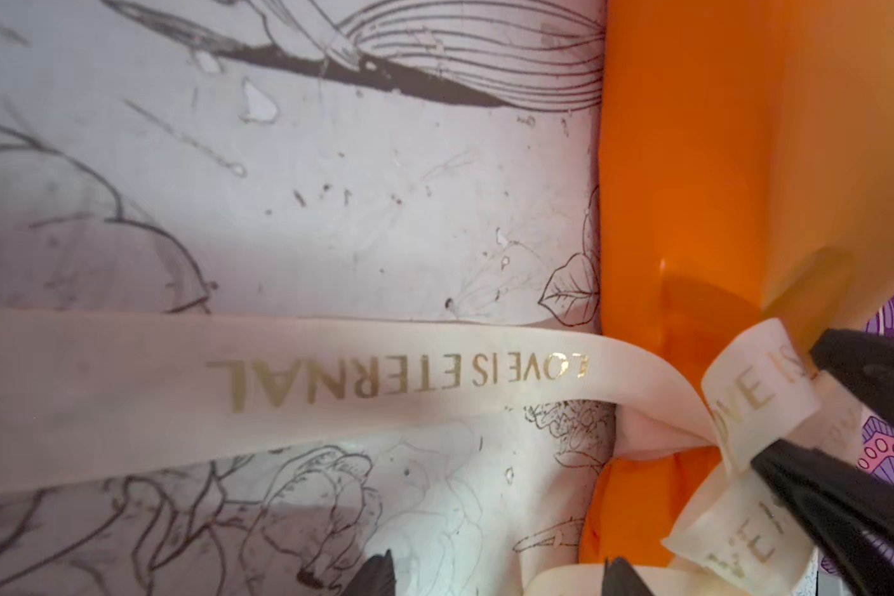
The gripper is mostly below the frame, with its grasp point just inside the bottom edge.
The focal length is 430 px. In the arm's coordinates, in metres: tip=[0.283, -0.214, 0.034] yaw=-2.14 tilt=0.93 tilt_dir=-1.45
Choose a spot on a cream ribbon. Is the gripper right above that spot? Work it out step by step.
Cream ribbon: at (373, 374)
Where the gripper would land: (421, 552)
Offset right in the picture ≈ -0.016 m
Offset up in the picture ≈ 0.043 m
Picture right, in the arm's axes = (cos(yaw), sin(yaw)) = (cos(-2.14), sin(-2.14)) = (-0.539, -0.842)
Picture up, in the arm's axes = (-sin(yaw), cos(yaw)) = (0.842, -0.539)
Move = offset right × picture right + offset up × picture up = -0.016 × (-0.539, -0.842) + 0.043 × (0.842, -0.539) = (0.045, -0.010) m
New position = tip + move = (0.283, -0.214) + (0.045, -0.010) = (0.328, -0.224) m
Length of the move = √(0.045² + (-0.010)²) = 0.046 m
Lined up (within 0.02 m)? 0.046 ≥ 0.02, so no
